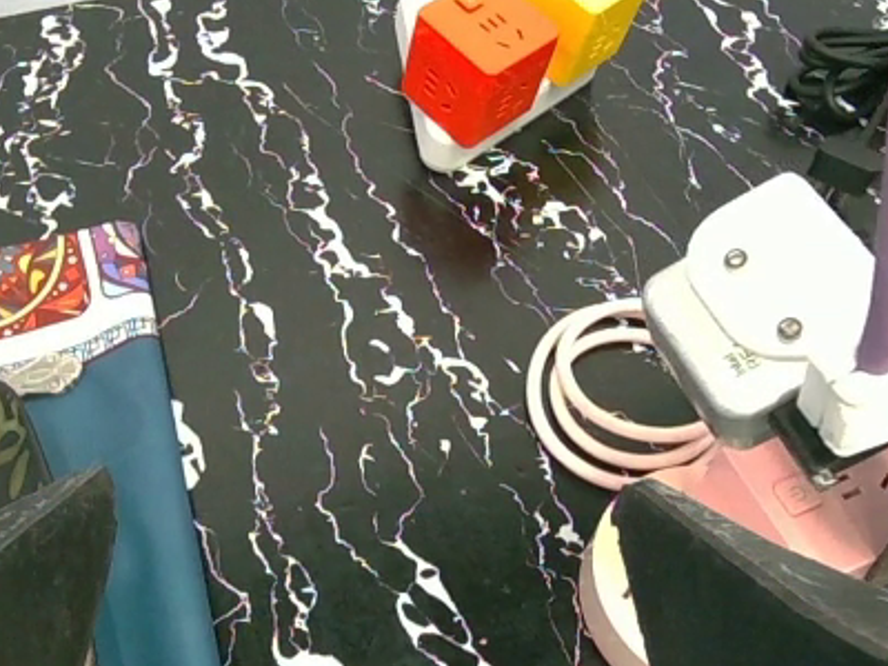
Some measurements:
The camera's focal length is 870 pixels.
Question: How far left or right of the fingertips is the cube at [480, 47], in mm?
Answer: For the cube at [480, 47]: 51 mm right.

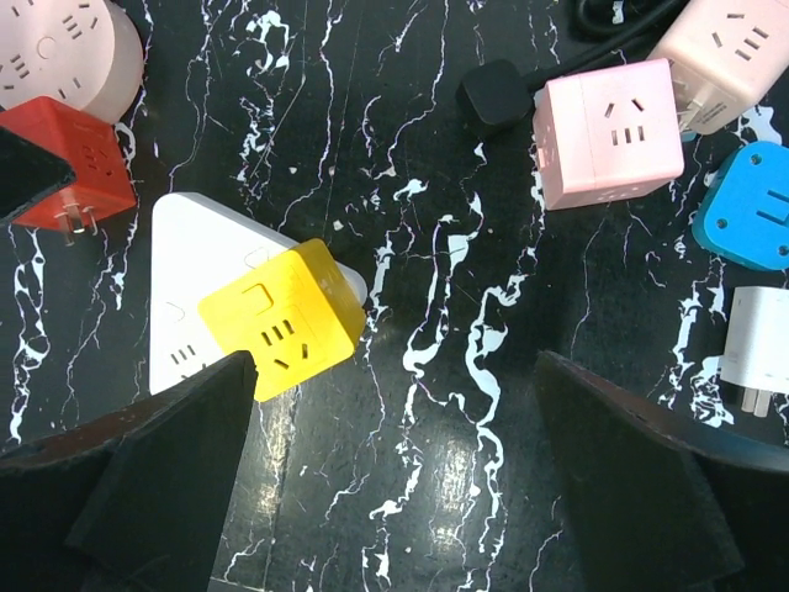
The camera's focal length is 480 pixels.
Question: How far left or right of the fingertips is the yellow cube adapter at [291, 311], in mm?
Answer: For the yellow cube adapter at [291, 311]: 49 mm left.

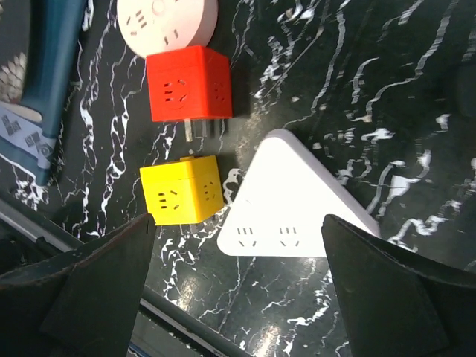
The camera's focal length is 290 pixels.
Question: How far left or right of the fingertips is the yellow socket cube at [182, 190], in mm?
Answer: For the yellow socket cube at [182, 190]: 51 mm left.

